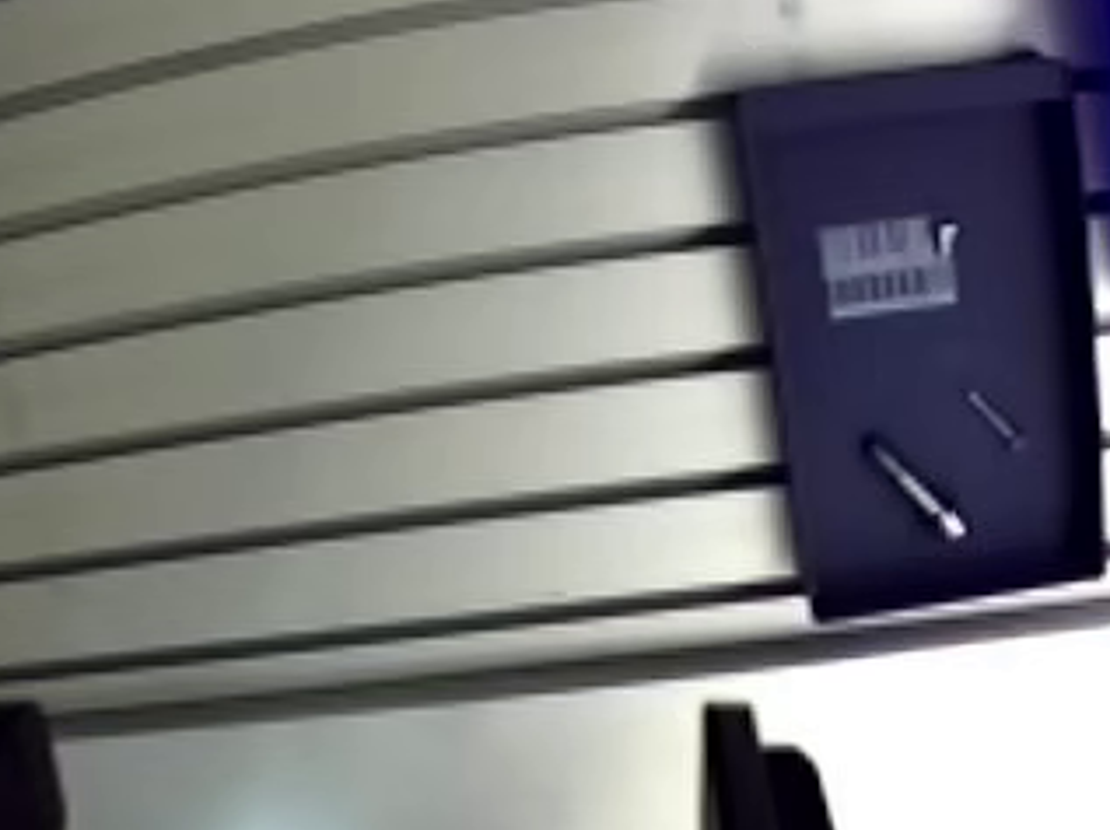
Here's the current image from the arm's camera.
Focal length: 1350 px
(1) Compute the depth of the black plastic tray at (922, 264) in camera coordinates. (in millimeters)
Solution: The depth is 498 mm.
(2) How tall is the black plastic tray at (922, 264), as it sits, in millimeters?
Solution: It stands 30 mm high.
